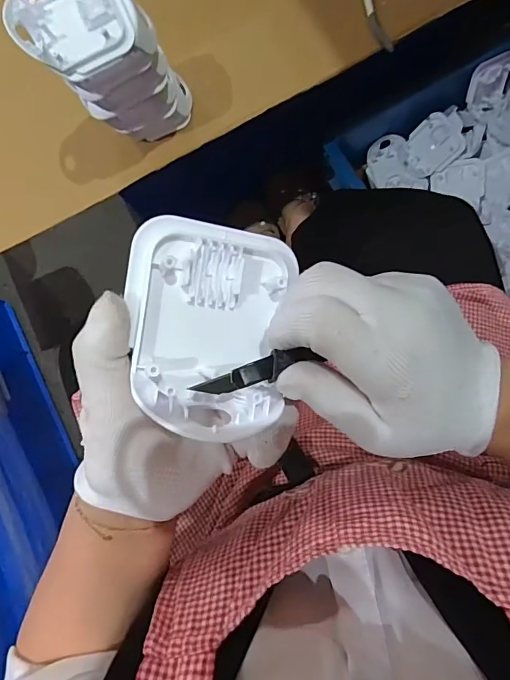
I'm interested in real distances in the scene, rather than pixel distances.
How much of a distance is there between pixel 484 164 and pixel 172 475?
0.749 meters

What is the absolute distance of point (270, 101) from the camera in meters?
0.538

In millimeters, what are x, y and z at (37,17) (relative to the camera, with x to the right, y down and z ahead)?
(-202, -300, 400)

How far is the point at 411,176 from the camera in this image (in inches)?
29.64

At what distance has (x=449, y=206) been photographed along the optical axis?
1.661ft

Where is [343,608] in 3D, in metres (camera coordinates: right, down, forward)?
(0.049, 0.149, 0.252)

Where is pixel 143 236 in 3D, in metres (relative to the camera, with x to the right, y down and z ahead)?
(-0.054, -0.050, 0.212)

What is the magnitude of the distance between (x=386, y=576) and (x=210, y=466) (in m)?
0.111

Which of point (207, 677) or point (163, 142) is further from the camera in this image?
point (163, 142)

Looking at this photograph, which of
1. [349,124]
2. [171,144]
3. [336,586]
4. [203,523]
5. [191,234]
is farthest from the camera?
[349,124]

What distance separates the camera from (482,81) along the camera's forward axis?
2.301ft

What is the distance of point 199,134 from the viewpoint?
556mm

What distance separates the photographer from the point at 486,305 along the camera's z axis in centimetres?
44.0

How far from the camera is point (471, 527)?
247 mm

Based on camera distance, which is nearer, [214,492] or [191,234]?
[191,234]

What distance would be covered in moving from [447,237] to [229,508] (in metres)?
0.388

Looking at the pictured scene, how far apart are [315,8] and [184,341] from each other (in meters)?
0.565

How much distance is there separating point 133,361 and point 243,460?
26.3cm

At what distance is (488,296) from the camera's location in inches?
17.28

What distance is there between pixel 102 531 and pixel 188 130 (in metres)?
0.485

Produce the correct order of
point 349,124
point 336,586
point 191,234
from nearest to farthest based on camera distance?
point 191,234 → point 336,586 → point 349,124

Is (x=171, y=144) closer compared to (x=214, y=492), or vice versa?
(x=214, y=492)

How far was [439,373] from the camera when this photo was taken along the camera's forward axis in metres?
0.201
